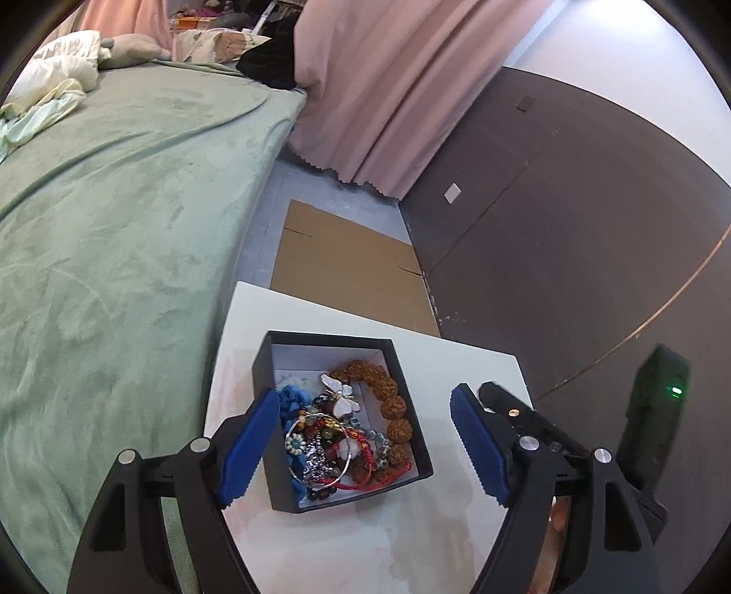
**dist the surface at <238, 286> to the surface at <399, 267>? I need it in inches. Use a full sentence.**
The segment joining the surface at <238, 286> and the surface at <399, 267> has a length of 42.3 inches.

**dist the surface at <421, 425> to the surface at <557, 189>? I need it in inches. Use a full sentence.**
The segment joining the surface at <421, 425> and the surface at <557, 189> has a length of 36.5 inches.

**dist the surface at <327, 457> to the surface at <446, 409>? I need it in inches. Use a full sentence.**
The segment joining the surface at <327, 457> and the surface at <446, 409> has a length of 6.6 inches.

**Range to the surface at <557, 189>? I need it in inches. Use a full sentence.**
In this image, the depth of the surface at <557, 189> is roughly 28.6 inches.

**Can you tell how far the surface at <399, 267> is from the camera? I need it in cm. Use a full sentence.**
The camera is separated from the surface at <399, 267> by 127.5 centimetres.

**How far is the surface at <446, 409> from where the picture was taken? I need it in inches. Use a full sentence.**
Looking through the camera, the surface at <446, 409> is about 11.6 inches away.

